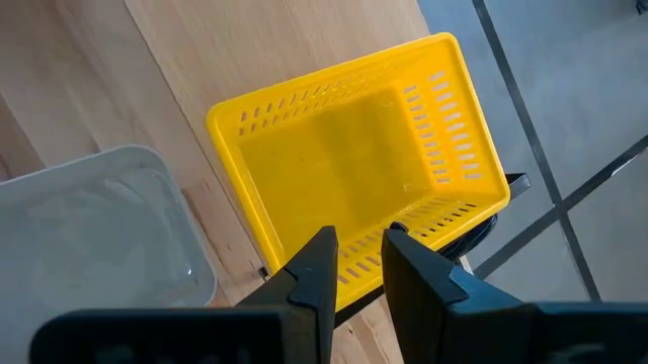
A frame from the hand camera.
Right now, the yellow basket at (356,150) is 13.0 cm from the gripper tips.
